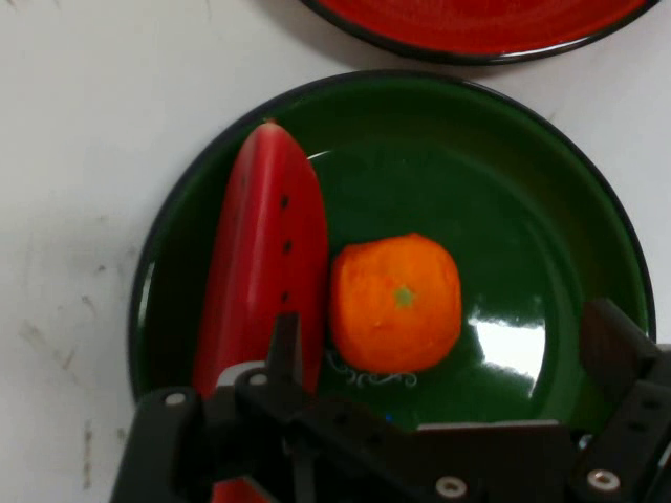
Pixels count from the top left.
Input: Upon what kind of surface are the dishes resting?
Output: A whitish, slightly marked surface
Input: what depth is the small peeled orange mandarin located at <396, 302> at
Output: 23.7 centimetres
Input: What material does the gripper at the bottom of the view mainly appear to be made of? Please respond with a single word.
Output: Plastic
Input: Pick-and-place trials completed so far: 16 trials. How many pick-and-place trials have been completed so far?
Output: 16 trials
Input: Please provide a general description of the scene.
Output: A dark green plate with a black rim holds a red watermelon slice and a small orange mandarin. Part of a red dish with a dark rim is visible at the top, and a black gripper reaches in from the bottom of the view.
